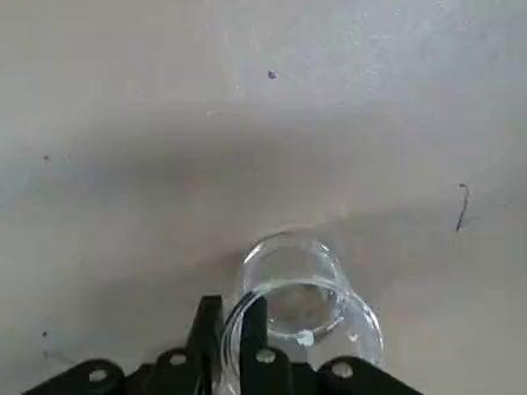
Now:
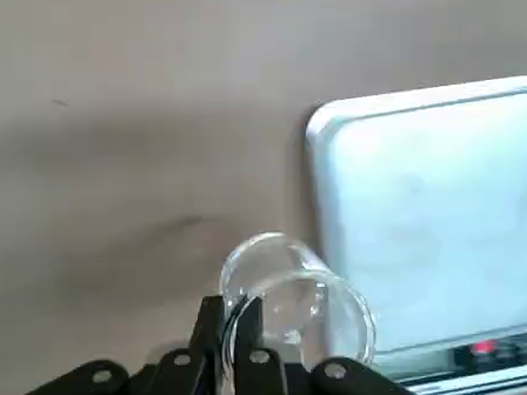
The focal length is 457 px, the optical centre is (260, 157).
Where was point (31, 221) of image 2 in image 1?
[265, 243]
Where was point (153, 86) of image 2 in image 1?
[416, 33]
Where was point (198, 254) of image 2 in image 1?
[496, 265]
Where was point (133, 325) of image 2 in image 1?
[412, 372]
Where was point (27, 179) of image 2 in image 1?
[256, 186]
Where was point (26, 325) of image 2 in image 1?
hidden
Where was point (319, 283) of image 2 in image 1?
moved
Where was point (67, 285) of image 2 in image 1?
[319, 325]
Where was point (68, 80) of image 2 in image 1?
[300, 43]
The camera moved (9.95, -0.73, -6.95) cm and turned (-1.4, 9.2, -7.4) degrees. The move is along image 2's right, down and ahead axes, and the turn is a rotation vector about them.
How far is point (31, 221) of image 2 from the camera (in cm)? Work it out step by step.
Match in image 1: (265, 243)
Lens distortion: small
With the camera's turn undone = (265, 243) rotated by (1.4, -9.2, 7.4) degrees = (181, 228)
Disparity in x = 181 - 31 = 150 px
Pixels from centre = 181 - 260 = -79 px
Depth = (focal length * move right - pixels from centre * move ahead) / disparity = (457 * 9.95 - (-79) * (-6.95)) / 150 = (4547.15 - 549.05) / 150 = 3998.1 / 150 = 26.7 cm
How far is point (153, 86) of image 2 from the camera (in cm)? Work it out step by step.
Match in image 1: (416, 33)
Lens distortion: small
With the camera's turn undone = (416, 33) rotated by (1.4, -9.2, 7.4) degrees = (353, 42)
Disparity in x = 353 - 153 = 200 px
Pixels from centre = 353 - 260 = 93 px
Depth = (focal length * move right - pixels from centre * move ahead) / disparity = (457 * 9.95 - 93 * (-6.95)) / 200 = (4547.15 - (-646.35)) / 200 = 5193.5 / 200 = 26.0 cm
